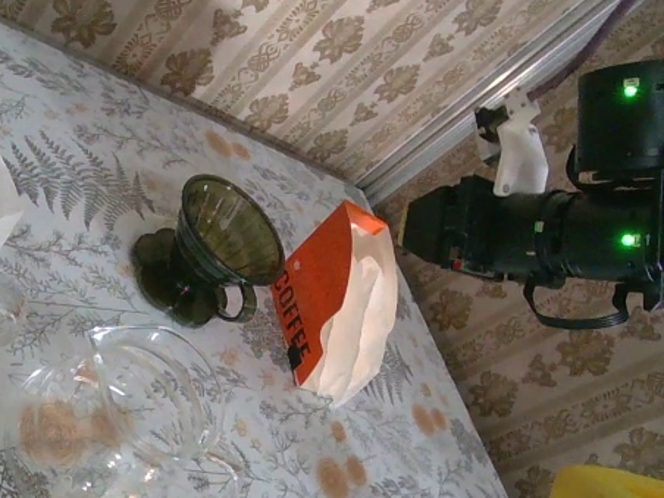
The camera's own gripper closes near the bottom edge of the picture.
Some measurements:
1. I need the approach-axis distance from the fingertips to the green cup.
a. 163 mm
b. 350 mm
b
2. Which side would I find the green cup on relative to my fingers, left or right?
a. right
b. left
b
